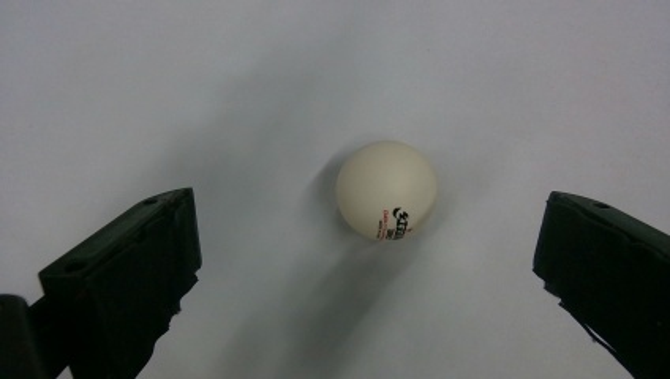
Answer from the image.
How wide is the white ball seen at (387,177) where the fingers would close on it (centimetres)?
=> 3.7 centimetres
